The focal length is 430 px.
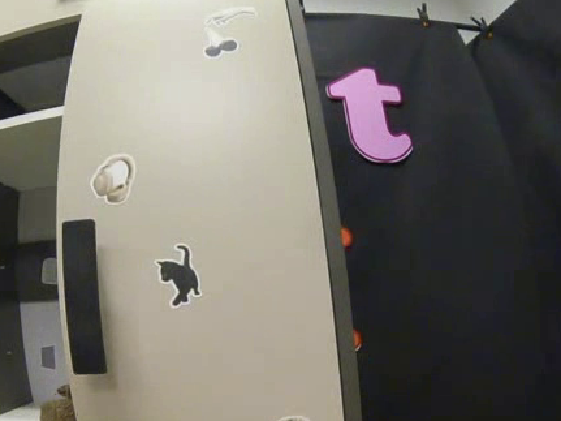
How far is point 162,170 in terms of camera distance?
37.2 centimetres

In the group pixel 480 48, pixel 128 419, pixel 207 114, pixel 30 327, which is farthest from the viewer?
pixel 480 48

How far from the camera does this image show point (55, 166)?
23.85 inches

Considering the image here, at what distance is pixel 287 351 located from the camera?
13.22 inches

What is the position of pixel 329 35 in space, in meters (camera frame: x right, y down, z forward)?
(0.135, -0.537, 1.029)

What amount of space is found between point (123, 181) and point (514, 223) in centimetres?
86.8

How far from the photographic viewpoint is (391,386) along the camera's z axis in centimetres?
77.2

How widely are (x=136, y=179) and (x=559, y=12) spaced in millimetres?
1034

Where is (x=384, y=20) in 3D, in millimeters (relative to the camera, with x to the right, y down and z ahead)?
(298, -623, 1053)

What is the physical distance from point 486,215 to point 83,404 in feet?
2.915

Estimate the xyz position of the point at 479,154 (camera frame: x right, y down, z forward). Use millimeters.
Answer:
(480, -162, 918)

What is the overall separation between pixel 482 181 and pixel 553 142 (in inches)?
8.44

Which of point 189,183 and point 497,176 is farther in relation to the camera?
point 497,176

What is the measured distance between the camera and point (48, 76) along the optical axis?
0.583 m

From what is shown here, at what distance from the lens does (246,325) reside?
0.339 m

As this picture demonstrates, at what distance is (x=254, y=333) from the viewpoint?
13.28 inches

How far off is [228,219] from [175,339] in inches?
5.01

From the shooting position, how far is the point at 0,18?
0.446 m

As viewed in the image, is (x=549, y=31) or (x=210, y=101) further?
(x=549, y=31)

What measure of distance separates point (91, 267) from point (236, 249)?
124 millimetres

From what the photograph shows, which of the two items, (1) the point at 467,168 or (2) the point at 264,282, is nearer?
(2) the point at 264,282

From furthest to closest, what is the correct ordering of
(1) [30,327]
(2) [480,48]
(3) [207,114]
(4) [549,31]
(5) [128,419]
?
(2) [480,48], (4) [549,31], (1) [30,327], (3) [207,114], (5) [128,419]

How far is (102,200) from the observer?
1.175ft
